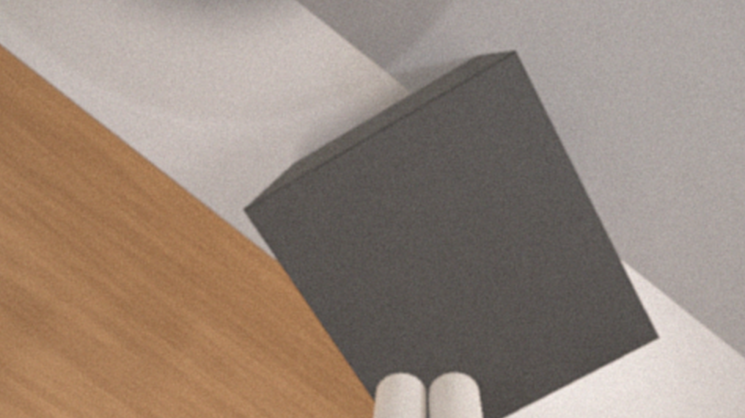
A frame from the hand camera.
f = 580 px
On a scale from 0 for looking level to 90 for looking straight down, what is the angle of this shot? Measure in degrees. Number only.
76
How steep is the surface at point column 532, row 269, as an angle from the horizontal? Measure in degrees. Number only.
0
